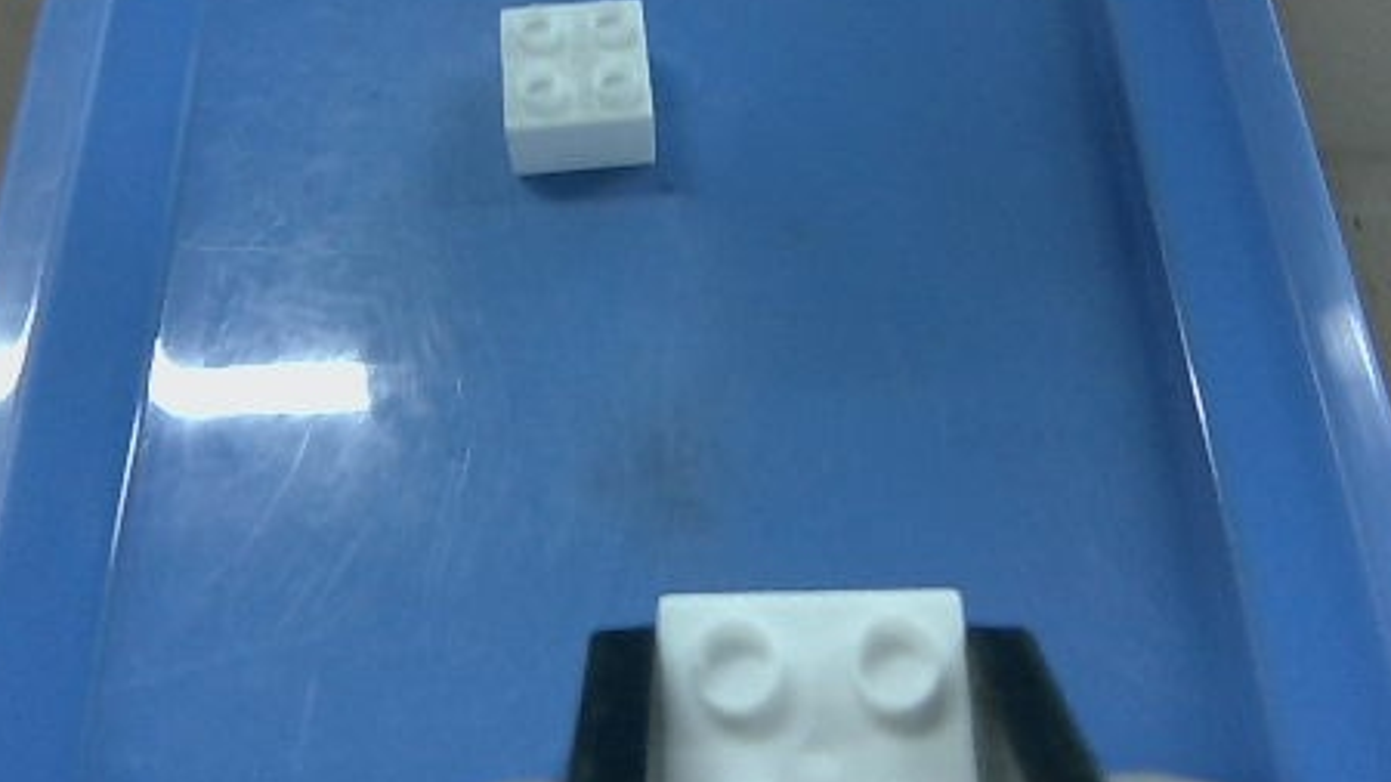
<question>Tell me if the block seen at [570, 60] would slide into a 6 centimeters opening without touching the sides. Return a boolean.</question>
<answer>True</answer>
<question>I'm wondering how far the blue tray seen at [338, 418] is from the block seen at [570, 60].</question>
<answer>~8.9 centimeters</answer>
